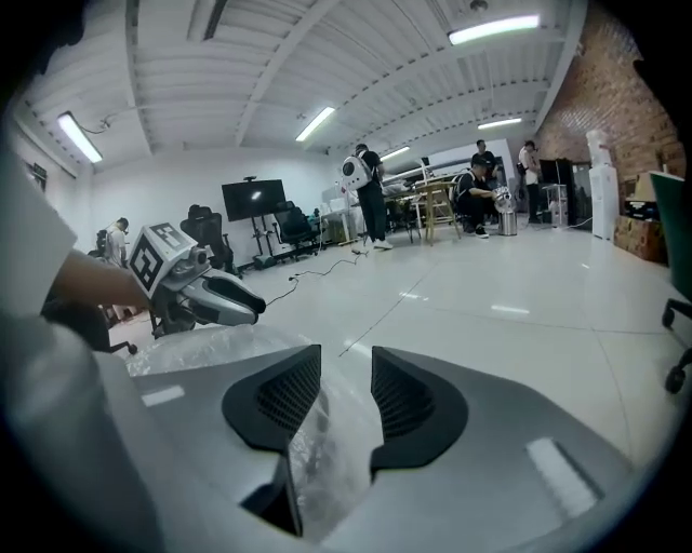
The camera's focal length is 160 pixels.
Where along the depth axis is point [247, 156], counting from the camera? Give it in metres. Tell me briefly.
About 2.86 meters from the camera.
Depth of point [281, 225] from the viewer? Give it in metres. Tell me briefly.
Depth: 2.95 meters.
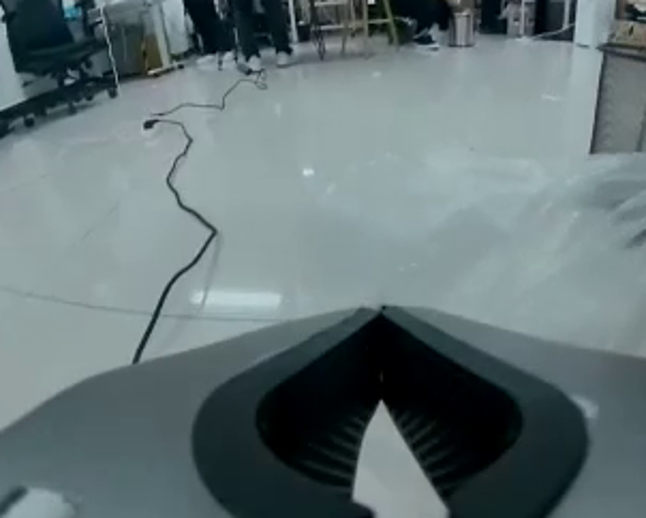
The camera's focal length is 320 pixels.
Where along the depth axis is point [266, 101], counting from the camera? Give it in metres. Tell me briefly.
About 1.26 meters from the camera.
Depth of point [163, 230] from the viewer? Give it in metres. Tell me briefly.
Depth: 0.59 meters.
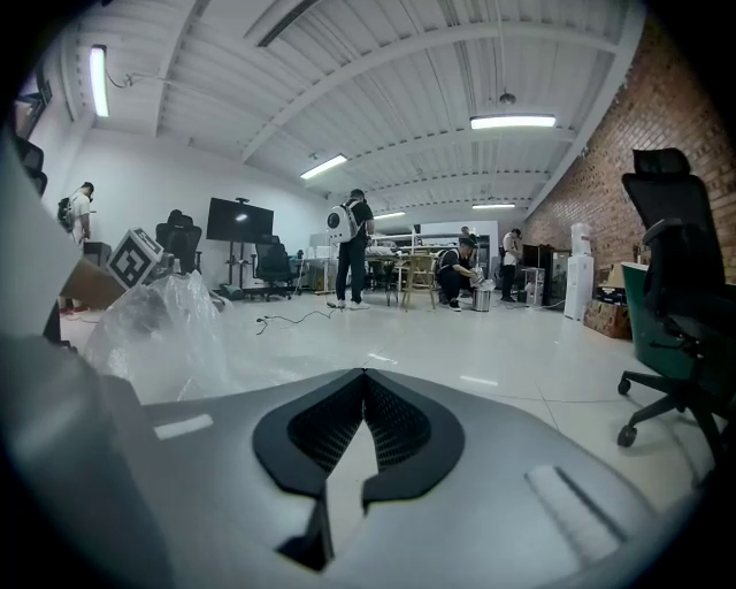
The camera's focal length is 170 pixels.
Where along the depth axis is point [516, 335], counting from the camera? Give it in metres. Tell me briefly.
About 1.15 meters from the camera.
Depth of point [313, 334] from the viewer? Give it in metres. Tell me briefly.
Depth: 1.23 meters.
